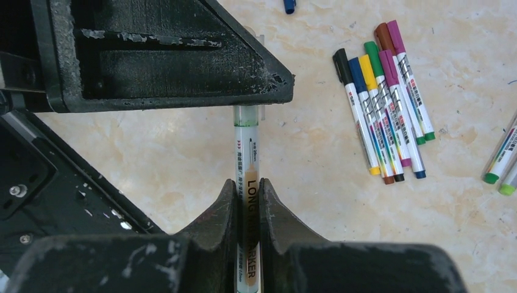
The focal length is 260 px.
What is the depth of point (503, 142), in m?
0.269
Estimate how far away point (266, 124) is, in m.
0.286
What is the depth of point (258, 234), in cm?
7.5
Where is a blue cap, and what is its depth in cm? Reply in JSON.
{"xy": [358, 77], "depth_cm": 27.9}
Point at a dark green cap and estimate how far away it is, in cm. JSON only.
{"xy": [370, 46], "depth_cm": 28.7}
